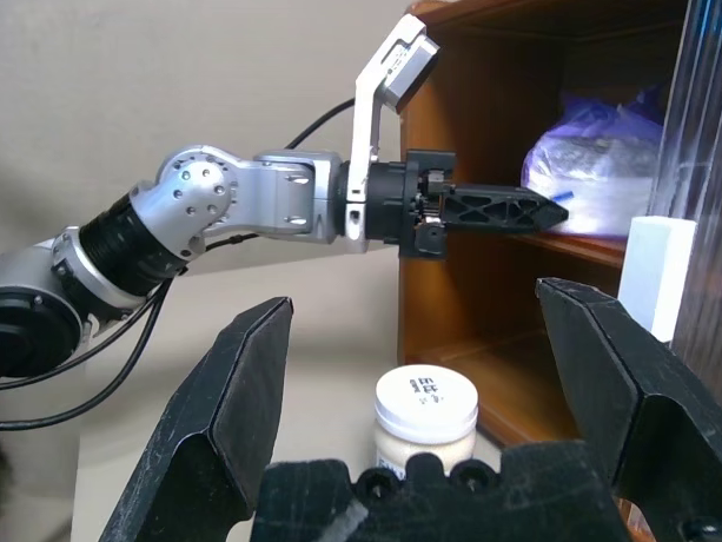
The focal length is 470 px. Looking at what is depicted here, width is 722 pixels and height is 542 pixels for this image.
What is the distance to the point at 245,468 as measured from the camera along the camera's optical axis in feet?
0.248

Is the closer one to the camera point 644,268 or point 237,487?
point 237,487

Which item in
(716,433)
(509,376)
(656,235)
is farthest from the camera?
(509,376)

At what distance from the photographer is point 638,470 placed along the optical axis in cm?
7.1

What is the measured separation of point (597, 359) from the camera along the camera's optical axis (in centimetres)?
7.9

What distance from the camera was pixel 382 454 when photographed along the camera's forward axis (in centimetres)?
23.6

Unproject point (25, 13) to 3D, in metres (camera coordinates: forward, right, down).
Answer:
(0.719, -0.535, -0.411)

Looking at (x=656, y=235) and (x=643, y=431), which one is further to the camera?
(x=656, y=235)

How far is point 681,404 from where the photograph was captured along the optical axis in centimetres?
6.4

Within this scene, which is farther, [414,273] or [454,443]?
[414,273]

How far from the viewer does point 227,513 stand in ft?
0.241

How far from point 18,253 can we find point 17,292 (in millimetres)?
36

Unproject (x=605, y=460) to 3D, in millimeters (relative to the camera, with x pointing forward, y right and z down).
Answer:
(75, 40, 31)

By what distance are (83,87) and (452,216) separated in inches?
30.52

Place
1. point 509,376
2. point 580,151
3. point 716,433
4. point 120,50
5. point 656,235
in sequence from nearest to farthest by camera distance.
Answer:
point 716,433, point 656,235, point 580,151, point 509,376, point 120,50

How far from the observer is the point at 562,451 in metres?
0.060

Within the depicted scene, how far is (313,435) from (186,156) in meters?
0.207

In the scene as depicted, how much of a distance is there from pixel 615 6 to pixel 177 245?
11.44 inches

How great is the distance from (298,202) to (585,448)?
23.6 centimetres

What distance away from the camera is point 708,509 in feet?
0.199

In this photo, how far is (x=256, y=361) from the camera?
0.281 ft

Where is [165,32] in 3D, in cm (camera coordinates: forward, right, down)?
(78.6, -33.9, -41.4)

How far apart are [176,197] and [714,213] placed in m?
0.268
